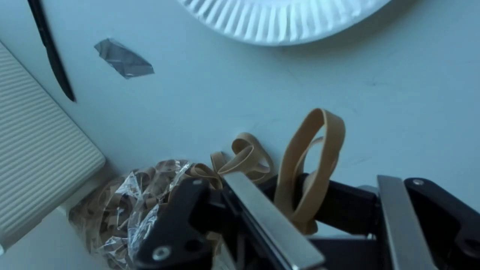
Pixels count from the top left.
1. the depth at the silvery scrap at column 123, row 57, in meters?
0.308m.
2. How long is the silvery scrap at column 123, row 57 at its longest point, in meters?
0.062m.
